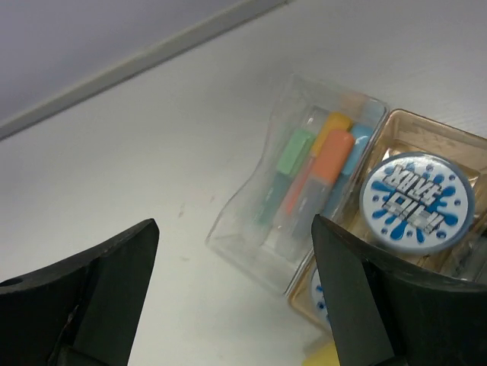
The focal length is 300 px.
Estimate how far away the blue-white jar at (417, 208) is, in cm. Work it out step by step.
Real size ≈ 6.2 cm
Endpoints: (417, 152), (417, 254)
Size in pixels = 254 − 152 = 102 px
Depth = focal length × real size / size in pixels = 300 × 6.2 / 102 = 18.2 cm
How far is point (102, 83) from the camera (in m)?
0.42
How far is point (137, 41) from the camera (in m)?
0.37
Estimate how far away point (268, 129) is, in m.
0.31
